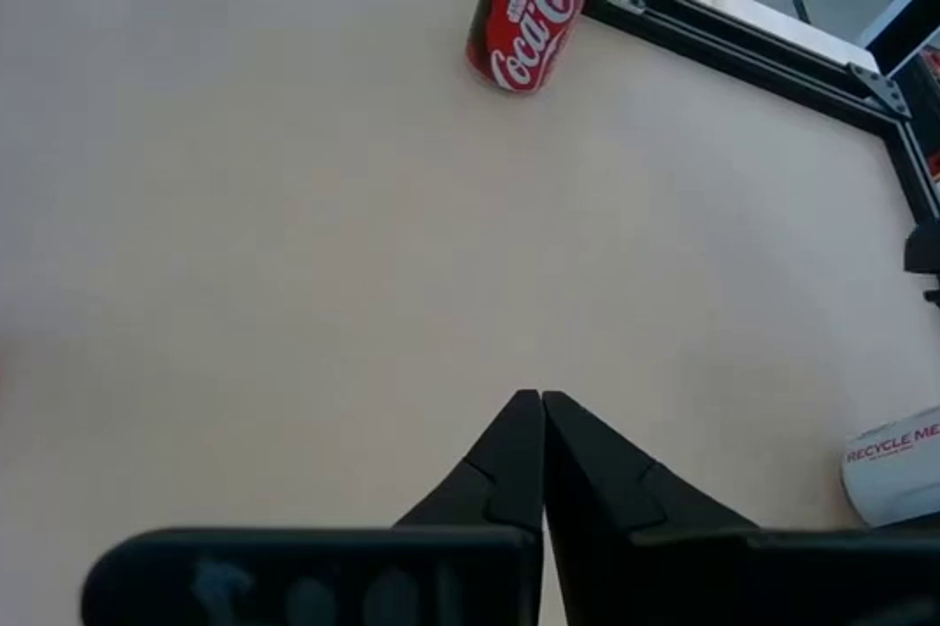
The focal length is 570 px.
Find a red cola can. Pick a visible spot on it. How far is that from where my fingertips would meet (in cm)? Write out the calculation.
Where the fingertips would meet: pixel (541, 414), depth: about 10.9 cm
Red cola can: pixel (509, 62), depth: about 38.3 cm
Forward = object depth - fingertip depth = 38.3 - 10.9 = 27.4 cm
Right of the fingertips: about 0.5 cm
Down from the fingertips: about -19.2 cm
Straight-line distance = sqrt(forward^2 + right^2 + down^2) = sqrt(27.4^2 + 0.5^2 + (-19.2)^2) = 33.5 cm
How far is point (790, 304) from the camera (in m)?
0.39
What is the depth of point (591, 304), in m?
0.33
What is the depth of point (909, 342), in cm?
41.2
